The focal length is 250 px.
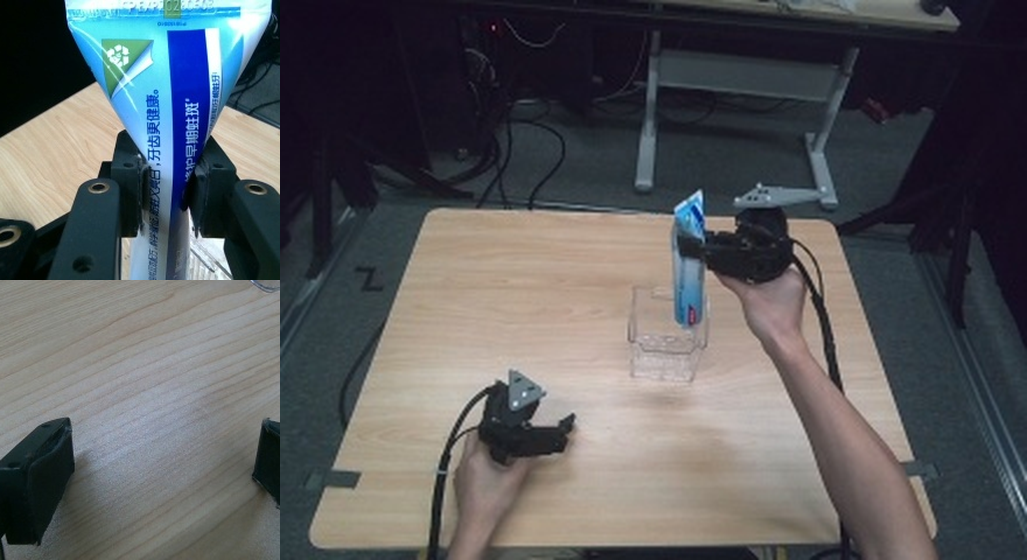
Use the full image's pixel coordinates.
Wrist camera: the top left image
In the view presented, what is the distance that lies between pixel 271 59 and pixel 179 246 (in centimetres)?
186.4

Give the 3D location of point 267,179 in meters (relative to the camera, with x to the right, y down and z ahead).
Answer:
(0.181, 0.055, 0.356)

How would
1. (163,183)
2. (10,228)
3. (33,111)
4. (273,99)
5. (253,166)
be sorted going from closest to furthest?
(10,228), (163,183), (253,166), (33,111), (273,99)

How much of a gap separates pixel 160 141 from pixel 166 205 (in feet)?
0.077

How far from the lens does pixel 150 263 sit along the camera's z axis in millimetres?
98

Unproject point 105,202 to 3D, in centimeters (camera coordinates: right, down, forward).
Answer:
(-0.9, 1.6, 6.6)

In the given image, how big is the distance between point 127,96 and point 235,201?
4.3 centimetres

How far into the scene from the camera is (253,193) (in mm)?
70

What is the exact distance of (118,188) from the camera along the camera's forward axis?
0.235ft

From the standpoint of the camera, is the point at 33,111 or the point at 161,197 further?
the point at 33,111

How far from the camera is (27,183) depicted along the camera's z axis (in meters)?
0.423

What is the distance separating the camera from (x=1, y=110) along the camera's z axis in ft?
2.718

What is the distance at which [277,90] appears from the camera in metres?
1.462

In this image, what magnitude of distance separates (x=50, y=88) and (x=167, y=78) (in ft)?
3.067

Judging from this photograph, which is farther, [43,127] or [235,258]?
[43,127]

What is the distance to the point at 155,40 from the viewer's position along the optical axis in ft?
0.238

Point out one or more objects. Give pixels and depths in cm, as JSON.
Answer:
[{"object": "tube", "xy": [169, 117], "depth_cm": 7.8}]

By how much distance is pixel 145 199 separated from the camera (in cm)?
8.7
